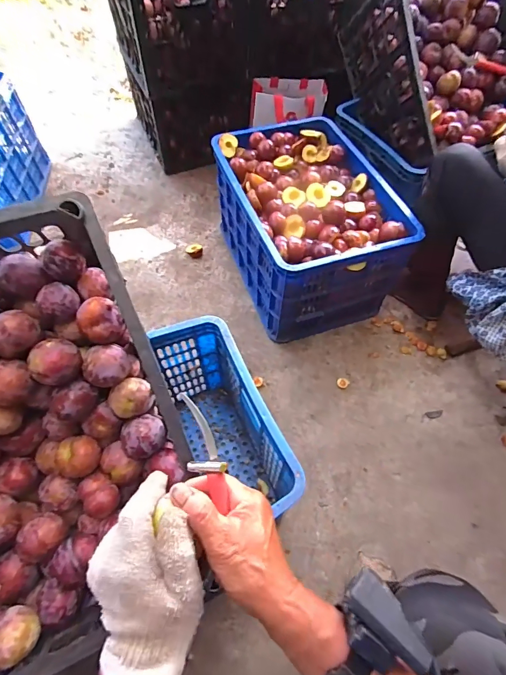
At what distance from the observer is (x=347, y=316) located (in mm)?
1080

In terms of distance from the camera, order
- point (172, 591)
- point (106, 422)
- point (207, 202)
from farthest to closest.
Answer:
1. point (207, 202)
2. point (106, 422)
3. point (172, 591)

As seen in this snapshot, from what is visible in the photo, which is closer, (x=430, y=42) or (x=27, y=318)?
(x=27, y=318)

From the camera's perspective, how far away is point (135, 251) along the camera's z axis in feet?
4.052

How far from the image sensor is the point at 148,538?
29.8 centimetres

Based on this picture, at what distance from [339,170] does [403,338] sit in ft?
1.674

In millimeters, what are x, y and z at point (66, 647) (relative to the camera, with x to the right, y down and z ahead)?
(-210, 350, 413)

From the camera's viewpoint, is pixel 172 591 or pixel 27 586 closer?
pixel 172 591

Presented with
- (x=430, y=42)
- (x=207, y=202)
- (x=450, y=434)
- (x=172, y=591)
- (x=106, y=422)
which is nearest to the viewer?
(x=172, y=591)

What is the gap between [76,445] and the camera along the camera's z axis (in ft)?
1.550

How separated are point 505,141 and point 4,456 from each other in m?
1.061

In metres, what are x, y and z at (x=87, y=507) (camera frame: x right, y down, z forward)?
(-0.212, 0.218, 0.469)

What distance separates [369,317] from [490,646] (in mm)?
877

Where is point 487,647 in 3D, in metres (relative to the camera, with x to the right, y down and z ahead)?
(0.202, 0.268, 0.316)

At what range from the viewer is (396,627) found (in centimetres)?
27.5

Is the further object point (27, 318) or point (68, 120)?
point (68, 120)

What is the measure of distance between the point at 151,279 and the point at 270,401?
556 mm

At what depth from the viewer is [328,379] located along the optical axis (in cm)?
99.3

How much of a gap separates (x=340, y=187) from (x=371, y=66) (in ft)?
1.413

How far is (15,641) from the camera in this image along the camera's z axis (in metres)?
0.403

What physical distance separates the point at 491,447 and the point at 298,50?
4.558ft

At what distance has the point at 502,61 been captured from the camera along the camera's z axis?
3.373 feet

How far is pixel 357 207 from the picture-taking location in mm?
941
